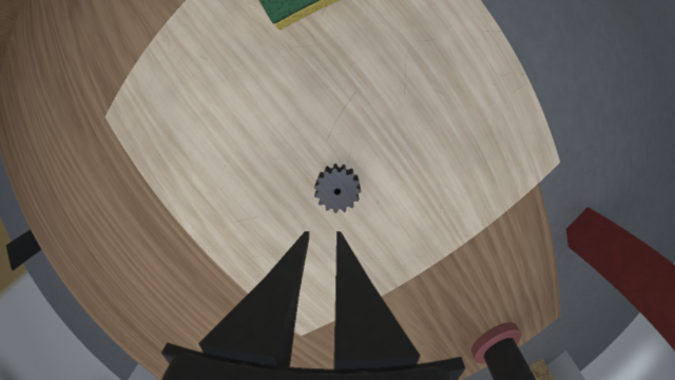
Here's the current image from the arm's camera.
Operator: Give the depth of pixel (x=338, y=175) relative to the camera. Use cm. Reply in plain English.
Robot: Somewhere near 20.7cm.
Operator: Measure how far the gear at (x=340, y=182) and pixel (x=105, y=25) are from each other. Use cm. Reply in plain English.
Robot: roughly 36.3cm
Operator: If I'm looking through this camera, how far away is pixel (x=449, y=197) in cm? Reply in plain English.
Robot: It's about 23.2cm away.
Operator: Figure out the depth difference between pixel (x=263, y=208) and the closer gear at (x=340, y=182)
Use cm. Reply in plain English.
Robot: Pixel (x=263, y=208) is farther by 3.2cm.
Operator: Camera-to-pixel (x=105, y=25) range in cm? Reply in plain English.
Robot: Around 17.0cm.
